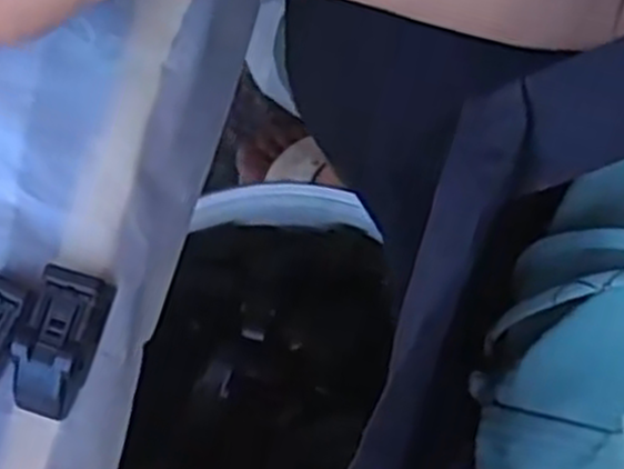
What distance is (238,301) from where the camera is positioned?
21.44 inches

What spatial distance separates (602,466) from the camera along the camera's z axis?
246mm

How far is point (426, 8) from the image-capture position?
1.093 ft

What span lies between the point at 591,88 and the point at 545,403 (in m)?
0.10

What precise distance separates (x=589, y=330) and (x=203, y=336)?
0.31m

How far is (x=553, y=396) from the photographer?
269 mm

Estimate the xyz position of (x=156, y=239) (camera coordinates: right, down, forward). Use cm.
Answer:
(-5.8, 0.2, 33.0)

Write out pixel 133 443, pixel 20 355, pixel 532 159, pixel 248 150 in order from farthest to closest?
pixel 248 150 > pixel 133 443 > pixel 20 355 > pixel 532 159

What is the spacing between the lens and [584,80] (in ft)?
0.73

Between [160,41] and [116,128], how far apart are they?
38 millimetres

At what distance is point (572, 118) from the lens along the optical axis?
0.23m

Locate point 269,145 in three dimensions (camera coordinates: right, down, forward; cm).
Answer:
(-4.0, -8.2, 81.8)

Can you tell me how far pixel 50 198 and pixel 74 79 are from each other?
46mm

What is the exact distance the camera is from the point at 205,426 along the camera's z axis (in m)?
0.51

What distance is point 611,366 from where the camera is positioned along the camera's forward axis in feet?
0.84

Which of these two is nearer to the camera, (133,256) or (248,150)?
(133,256)

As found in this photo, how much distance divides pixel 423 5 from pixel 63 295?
16.6cm

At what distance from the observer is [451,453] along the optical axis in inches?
13.18

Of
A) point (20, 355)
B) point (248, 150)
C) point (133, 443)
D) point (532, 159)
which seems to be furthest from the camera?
point (248, 150)

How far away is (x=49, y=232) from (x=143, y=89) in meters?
0.06

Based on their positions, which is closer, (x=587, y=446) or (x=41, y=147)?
(x=587, y=446)

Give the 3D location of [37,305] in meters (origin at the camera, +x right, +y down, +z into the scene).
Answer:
(-0.093, 0.024, 0.297)

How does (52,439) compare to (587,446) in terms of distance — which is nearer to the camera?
(587,446)
